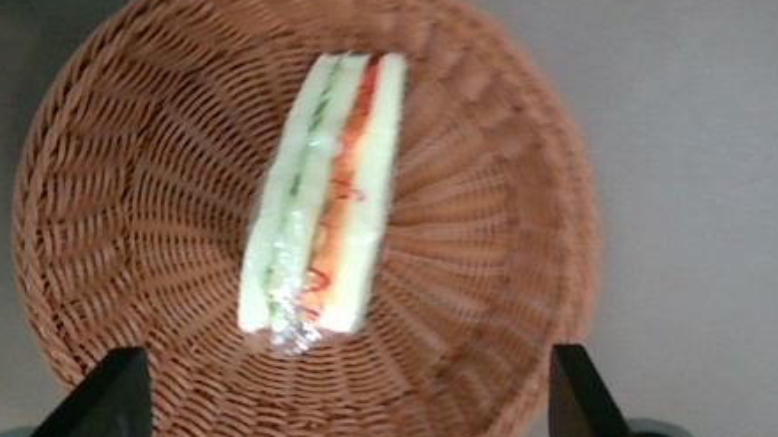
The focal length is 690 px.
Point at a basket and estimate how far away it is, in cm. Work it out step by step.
Location: (156, 126)
Edges: (99, 27), (516, 435)
Apparent size = √((516 − 99)² + (435 − 27)²) = 583 px
Actual size ≈ 29.6 cm
Depth = focal length × actual size ÷ apparent size = 690 × 29.6 ÷ 583 = 35.0 cm
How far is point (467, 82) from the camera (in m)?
0.364
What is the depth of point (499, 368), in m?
0.374
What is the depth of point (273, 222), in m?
0.305
